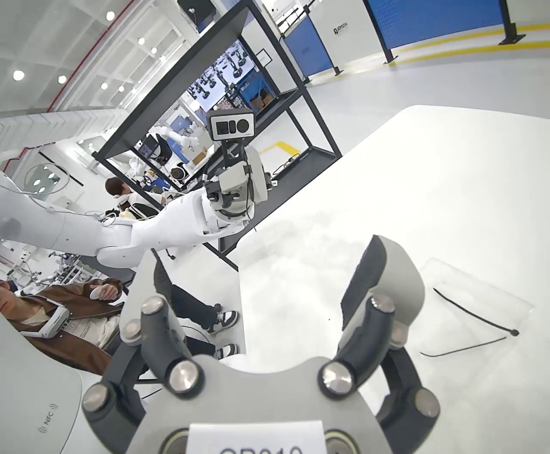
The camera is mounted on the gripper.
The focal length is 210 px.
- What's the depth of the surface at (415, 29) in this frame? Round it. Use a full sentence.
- The z-distance from the camera to the surface at (415, 29) is 187 centimetres.
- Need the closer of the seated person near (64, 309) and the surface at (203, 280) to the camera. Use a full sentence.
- Weighing the seated person near (64, 309) against the surface at (203, 280) for camera distance, the nearer is the seated person near (64, 309).
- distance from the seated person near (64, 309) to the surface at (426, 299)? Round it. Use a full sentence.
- Between the seated person near (64, 309) and the surface at (426, 299), the distance is 137 centimetres.
